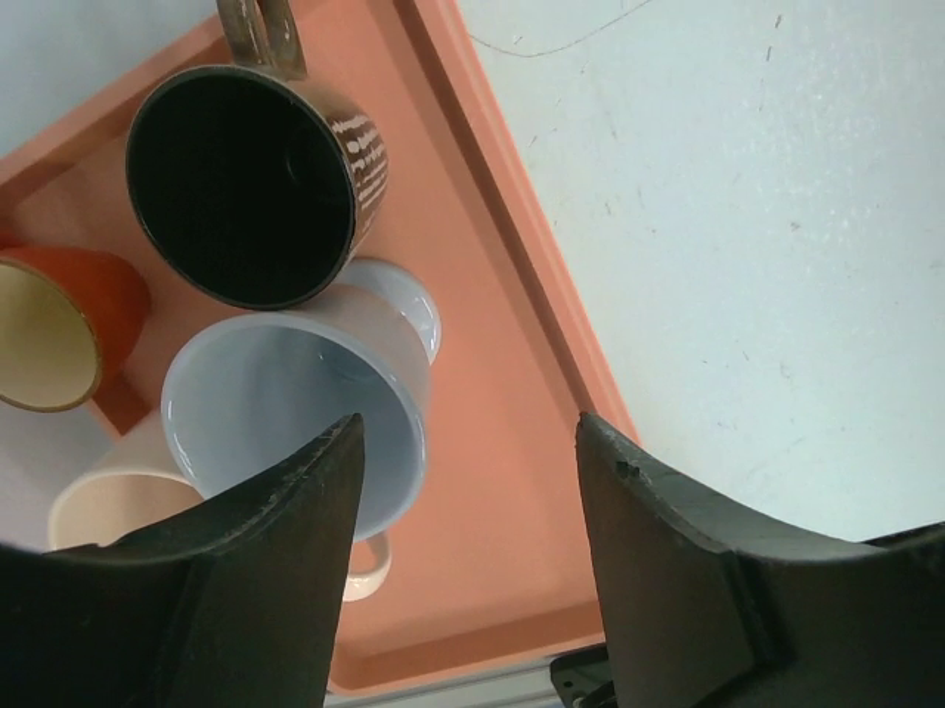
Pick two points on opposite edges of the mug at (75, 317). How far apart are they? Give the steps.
Actual span ≈ 6.5 cm
Edges: (75, 248), (75, 406)
Span in pixels = 406 − 248 = 158 px
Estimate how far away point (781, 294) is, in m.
0.27
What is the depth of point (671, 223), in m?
0.26
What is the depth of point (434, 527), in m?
0.32
